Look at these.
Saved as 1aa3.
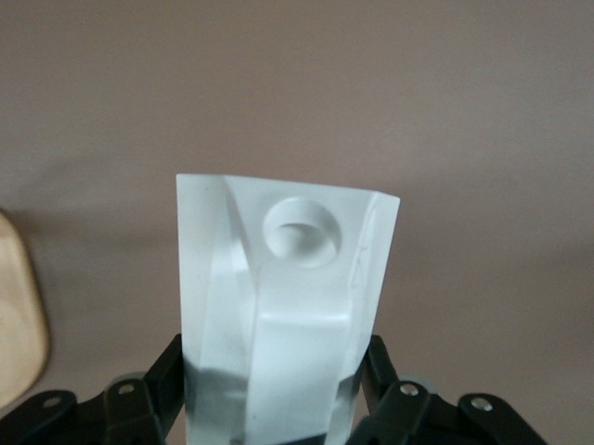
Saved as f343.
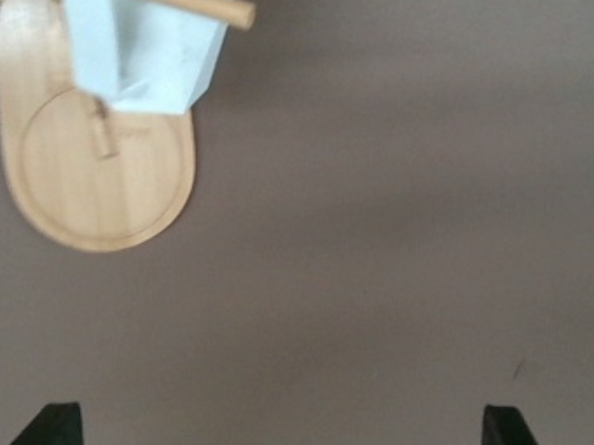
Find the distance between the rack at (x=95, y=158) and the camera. The rack at (x=95, y=158) sits about 51.1cm away.
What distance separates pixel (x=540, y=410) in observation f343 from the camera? I'd estimate 65.9cm.
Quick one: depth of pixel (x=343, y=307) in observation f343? It's roughly 59.2cm from the lens.
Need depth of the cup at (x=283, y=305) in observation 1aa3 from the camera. Somewhere near 9.8cm.
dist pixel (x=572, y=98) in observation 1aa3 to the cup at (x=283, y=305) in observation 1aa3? Looks like 55.0cm.
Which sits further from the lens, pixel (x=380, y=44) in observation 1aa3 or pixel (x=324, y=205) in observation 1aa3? Pixel (x=380, y=44) in observation 1aa3, it's more distant.
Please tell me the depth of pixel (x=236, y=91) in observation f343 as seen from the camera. That's 53.0cm.
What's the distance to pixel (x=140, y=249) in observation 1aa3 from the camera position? 37.9cm or so.
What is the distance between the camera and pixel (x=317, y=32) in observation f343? Depth: 53.1cm.
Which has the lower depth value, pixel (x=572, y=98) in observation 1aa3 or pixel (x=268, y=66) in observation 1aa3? Pretty sure it's pixel (x=268, y=66) in observation 1aa3.
